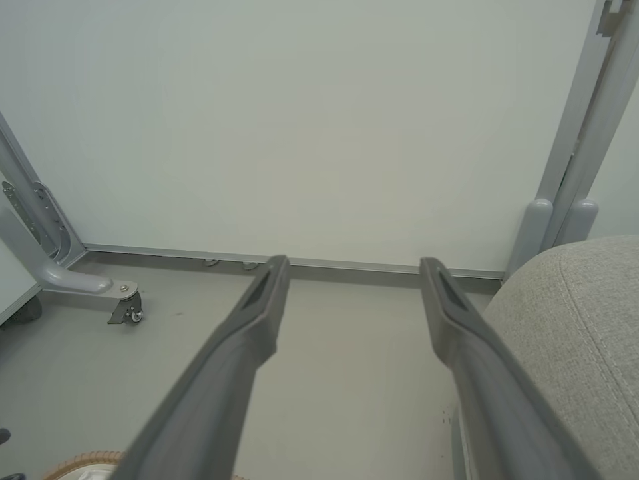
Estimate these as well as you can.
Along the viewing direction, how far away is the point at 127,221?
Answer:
Roughly 71.1 cm.
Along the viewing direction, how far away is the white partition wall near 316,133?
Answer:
Roughly 51.1 cm.
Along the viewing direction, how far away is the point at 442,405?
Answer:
Roughly 48.1 cm.
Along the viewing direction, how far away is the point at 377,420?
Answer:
Roughly 47.6 cm.
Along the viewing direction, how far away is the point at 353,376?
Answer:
Roughly 53.6 cm.
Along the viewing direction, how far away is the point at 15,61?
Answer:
Roughly 54.4 cm.
